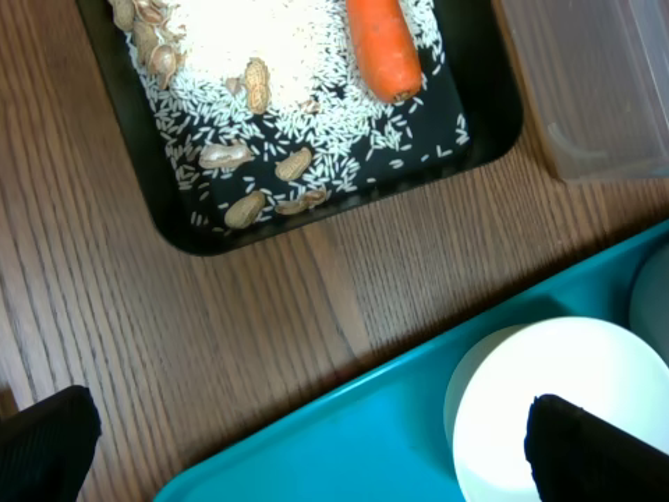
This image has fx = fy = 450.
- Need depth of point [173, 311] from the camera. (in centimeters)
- 24.7 centimeters
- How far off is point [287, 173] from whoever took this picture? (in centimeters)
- 24.8 centimeters
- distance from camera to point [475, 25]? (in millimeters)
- 238 millimeters
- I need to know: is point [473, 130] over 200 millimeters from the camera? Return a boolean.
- true
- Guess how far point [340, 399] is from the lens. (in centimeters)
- 25.2 centimeters
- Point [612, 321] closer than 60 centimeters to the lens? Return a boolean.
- true
